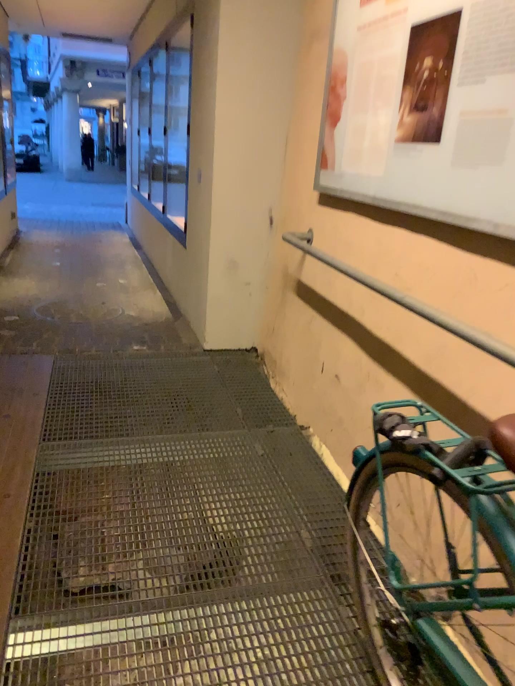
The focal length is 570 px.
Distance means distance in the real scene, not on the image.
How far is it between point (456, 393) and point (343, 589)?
69cm

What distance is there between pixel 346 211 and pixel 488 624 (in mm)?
1711

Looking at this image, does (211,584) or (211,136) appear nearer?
(211,584)

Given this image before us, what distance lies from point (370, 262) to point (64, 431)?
1548 mm

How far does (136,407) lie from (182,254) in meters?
1.68

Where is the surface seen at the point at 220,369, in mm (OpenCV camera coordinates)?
(-223, 210, 3461)

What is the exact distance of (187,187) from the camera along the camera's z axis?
13.6ft

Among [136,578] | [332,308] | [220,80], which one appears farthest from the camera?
[220,80]

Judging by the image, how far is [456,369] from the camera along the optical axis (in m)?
1.78

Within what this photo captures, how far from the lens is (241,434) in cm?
269

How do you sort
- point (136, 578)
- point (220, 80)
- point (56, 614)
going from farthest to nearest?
point (220, 80) → point (136, 578) → point (56, 614)

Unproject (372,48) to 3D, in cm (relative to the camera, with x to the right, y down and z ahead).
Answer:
(46, -115, 226)

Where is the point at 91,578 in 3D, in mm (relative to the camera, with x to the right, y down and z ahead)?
(-505, 745, 1735)

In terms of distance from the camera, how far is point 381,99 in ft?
7.27

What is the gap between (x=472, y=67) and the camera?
1652mm

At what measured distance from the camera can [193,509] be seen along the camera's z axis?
2.11 m

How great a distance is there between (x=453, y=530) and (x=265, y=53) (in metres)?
2.89

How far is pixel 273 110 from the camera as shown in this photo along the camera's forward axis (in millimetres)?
3402

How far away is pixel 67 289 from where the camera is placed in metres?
4.68

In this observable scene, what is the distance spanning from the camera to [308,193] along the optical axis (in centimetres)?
306

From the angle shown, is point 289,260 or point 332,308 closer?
point 332,308

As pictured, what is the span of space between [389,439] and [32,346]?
294 cm

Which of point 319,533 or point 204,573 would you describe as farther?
point 319,533
